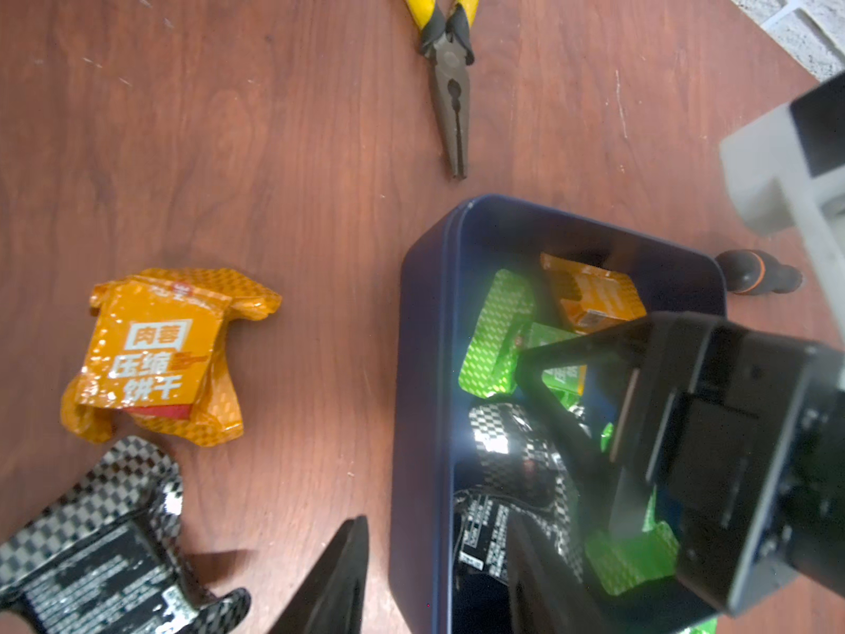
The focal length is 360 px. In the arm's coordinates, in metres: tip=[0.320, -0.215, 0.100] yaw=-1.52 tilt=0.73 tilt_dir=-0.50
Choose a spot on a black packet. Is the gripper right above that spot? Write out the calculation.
Black packet: pixel (73, 555)
Where the gripper would land: (365, 458)
Error right in the picture: about -0.099 m
Error up in the picture: about -0.018 m
Picture right, in the arm's axes = (cos(yaw), sin(yaw)) = (cos(-1.52), sin(-1.52)) = (0.051, -0.999)
Picture up, in the arm's axes = (-sin(yaw), cos(yaw)) = (0.999, 0.051)
Move = error right * picture right + error up * picture up = -0.099 * (0.051, -0.999) + (-0.018) * (0.999, 0.051) = (-0.023, 0.098) m
New position = tip + move = (0.320, -0.215) + (-0.023, 0.098) = (0.297, -0.117) m
Length of the move = sqrt((-0.023)^2 + 0.098^2) = 0.101 m
Lined up (within 0.02 m)? 0.101 >= 0.02, so no
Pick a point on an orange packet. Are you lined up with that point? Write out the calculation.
Orange packet: pixel (155, 357)
Where the gripper would land: (365, 458)
Error right in the picture: about -0.080 m
Error up in the picture: about 0.042 m
Picture right, in the arm's axes = (cos(yaw), sin(yaw)) = (cos(-1.52), sin(-1.52)) = (0.051, -0.999)
Picture up, in the arm's axes = (-sin(yaw), cos(yaw)) = (0.999, 0.051)
Move = error right * picture right + error up * picture up = -0.080 * (0.051, -0.999) + 0.042 * (0.999, 0.051) = (0.038, 0.082) m
New position = tip + move = (0.320, -0.215) + (0.038, 0.082) = (0.358, -0.133) m
Length of the move = sqrt(0.038^2 + 0.082^2) = 0.090 m
Lined up (within 0.02 m)? 0.090 >= 0.02, so no
